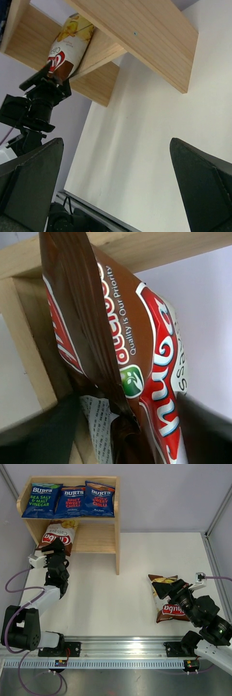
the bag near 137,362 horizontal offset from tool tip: Right: 0.2 in.
